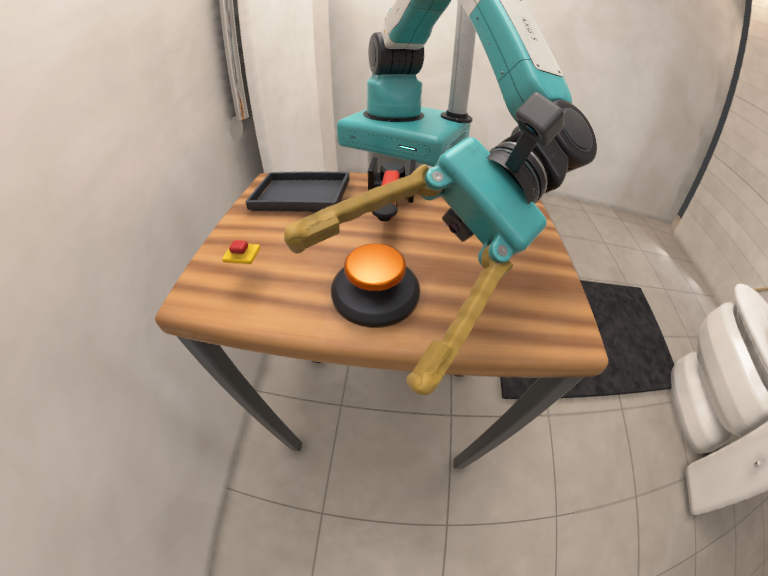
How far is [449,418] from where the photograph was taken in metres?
1.011

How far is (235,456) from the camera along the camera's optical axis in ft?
2.892

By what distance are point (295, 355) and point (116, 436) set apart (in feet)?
1.606

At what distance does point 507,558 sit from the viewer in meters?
0.648

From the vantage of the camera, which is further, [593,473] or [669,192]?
[669,192]

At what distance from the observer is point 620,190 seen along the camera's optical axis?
196.9 cm

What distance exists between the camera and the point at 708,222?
1.457 metres

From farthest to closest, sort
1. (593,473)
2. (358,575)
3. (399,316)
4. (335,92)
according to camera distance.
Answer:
1. (335,92)
2. (593,473)
3. (358,575)
4. (399,316)

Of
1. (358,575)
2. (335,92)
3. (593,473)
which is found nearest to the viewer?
(358,575)

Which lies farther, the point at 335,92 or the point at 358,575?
the point at 335,92

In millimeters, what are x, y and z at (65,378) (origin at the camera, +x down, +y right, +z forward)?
(151, -531, 290)

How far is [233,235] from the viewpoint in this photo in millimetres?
457

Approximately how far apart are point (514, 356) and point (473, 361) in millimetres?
49

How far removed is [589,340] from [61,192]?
2.630ft

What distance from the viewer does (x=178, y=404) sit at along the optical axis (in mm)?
613

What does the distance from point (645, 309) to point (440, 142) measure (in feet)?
5.358

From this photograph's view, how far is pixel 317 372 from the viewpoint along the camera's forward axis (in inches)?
44.62

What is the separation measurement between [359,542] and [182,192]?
1104 millimetres

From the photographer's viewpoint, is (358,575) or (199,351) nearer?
(199,351)

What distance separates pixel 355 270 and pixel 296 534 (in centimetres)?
92.6

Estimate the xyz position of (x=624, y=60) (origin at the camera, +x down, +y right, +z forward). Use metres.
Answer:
(-1.582, 1.672, 1.209)

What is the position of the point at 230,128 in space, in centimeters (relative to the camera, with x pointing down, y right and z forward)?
(-46.8, -45.1, 73.0)

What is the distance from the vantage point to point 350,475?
0.871 metres
